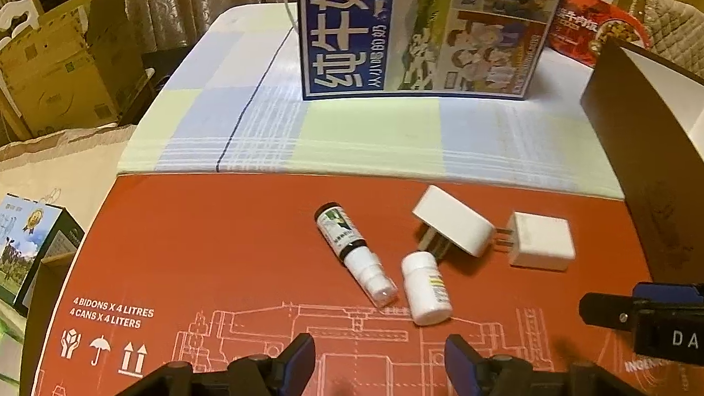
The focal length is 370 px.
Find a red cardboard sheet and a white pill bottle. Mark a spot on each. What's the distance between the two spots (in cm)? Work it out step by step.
Red cardboard sheet: pixel (193, 243), depth ≈ 28.0 cm
White pill bottle: pixel (426, 288), depth ≈ 24.5 cm
Difference in the image plane ≈ 19.0 cm
Depth difference = 28.0 - 24.5 = 3.5 cm
Distance = √(difference in the image plane² + depth difference²) = √(19.0² + 3.5²) = 19.3 cm
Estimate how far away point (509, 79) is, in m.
0.392
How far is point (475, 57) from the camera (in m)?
0.362
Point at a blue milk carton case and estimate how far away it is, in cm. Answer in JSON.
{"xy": [420, 22], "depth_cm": 32.0}
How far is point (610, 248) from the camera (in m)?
0.309
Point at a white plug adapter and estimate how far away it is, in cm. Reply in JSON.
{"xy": [452, 225], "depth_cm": 25.6}
